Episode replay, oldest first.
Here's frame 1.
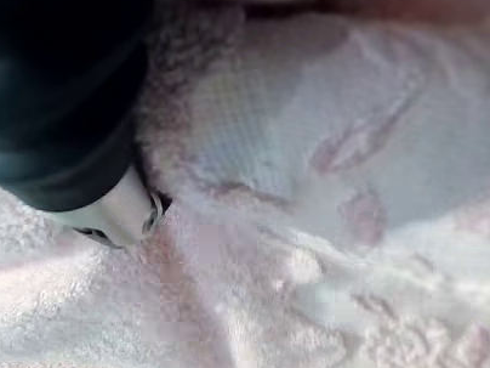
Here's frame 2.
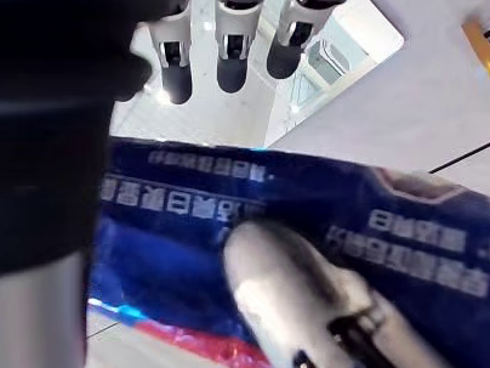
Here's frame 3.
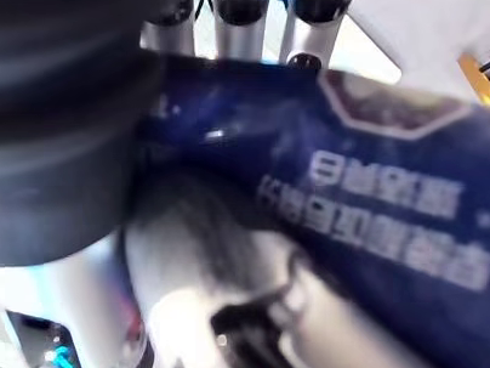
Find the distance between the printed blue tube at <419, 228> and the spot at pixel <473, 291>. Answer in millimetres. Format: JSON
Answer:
{"answer_mm": 14}
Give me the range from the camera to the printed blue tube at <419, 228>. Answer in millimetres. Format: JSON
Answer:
{"answer_mm": 82}
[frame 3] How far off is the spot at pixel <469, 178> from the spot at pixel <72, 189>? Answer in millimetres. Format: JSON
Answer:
{"answer_mm": 80}
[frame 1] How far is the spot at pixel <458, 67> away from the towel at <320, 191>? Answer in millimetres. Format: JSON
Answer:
{"answer_mm": 49}
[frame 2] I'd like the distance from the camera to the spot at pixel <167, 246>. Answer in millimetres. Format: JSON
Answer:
{"answer_mm": 100}
